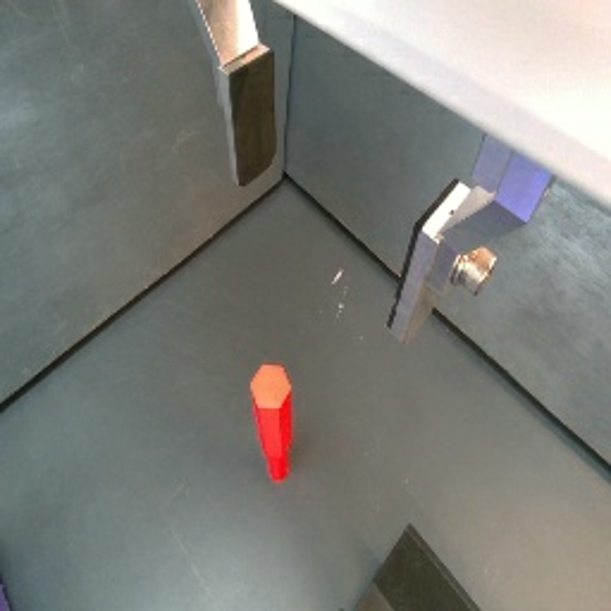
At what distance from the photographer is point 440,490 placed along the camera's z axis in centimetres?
28.0

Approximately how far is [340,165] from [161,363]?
0.236 meters

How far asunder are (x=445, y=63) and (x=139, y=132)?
0.343 metres

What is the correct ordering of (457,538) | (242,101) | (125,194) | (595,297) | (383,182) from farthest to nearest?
(383,182) > (125,194) > (595,297) > (457,538) > (242,101)

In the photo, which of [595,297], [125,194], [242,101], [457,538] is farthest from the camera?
[125,194]

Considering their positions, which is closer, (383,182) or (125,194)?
(125,194)

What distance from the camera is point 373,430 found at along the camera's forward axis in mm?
303

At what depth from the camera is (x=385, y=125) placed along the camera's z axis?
1.208 feet

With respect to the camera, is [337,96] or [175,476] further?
[337,96]

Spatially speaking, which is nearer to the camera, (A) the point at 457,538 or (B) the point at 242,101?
(B) the point at 242,101

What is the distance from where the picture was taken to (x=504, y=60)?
63 mm

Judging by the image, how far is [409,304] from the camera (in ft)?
0.406

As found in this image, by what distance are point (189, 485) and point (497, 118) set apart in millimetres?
275

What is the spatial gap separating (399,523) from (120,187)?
0.320 m

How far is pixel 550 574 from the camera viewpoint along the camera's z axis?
255 mm

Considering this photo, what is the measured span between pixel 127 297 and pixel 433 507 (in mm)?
297

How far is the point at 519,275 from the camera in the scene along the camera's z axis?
317 millimetres

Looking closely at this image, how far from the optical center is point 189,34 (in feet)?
1.209

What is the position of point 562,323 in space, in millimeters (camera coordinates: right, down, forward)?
(214, 9, 300)

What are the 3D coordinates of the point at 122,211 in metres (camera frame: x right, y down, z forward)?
(-0.163, -0.068, 0.346)

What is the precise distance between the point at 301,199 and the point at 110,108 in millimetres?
202

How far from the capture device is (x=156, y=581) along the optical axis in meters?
0.251

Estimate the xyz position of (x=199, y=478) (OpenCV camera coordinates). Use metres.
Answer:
(-0.075, 0.097, 0.284)
